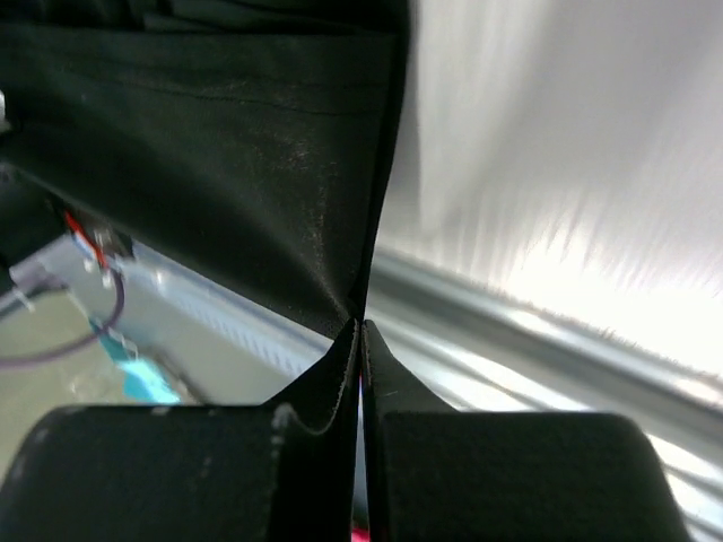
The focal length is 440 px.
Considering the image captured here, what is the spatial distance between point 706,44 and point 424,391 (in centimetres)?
8.7

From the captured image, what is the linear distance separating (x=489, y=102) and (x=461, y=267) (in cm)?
6.5

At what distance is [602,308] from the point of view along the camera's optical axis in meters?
0.140

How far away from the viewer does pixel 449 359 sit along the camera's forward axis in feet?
0.688

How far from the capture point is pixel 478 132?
0.407ft

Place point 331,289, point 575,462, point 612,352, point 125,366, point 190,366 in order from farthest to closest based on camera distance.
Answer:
point 125,366, point 190,366, point 331,289, point 612,352, point 575,462

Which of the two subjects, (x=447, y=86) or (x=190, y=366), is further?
(x=190, y=366)

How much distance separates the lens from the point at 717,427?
0.145m

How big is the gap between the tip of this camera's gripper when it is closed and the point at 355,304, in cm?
2.9

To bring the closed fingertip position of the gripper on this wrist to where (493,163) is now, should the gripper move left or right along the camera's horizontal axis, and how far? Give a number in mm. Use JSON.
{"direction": "right", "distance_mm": 40}

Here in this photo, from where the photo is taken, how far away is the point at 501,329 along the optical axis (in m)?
0.175

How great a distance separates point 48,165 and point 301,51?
0.193 metres

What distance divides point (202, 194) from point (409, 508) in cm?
19.4

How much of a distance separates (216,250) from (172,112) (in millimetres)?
65

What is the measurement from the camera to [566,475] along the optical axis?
0.103ft

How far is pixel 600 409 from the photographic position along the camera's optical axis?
0.172 meters

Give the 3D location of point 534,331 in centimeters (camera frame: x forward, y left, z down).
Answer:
(16.5, -6.6, 2.4)

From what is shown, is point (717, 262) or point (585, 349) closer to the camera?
point (717, 262)

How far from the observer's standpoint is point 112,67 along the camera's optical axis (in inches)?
7.24

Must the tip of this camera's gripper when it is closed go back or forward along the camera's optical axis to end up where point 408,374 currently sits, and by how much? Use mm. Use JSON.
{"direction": "back", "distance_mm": 52}

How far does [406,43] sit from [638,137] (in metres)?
0.063

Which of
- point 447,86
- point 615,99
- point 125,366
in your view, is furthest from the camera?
point 125,366

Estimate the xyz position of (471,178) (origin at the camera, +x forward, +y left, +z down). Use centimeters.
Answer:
(13.6, -3.4, -2.7)

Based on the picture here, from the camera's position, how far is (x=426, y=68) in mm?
120

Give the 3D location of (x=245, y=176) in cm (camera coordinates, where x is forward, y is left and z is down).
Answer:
(17.6, 4.5, -3.6)

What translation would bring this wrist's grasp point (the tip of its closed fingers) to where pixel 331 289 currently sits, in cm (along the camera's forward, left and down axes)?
(3.3, 1.1, -0.8)
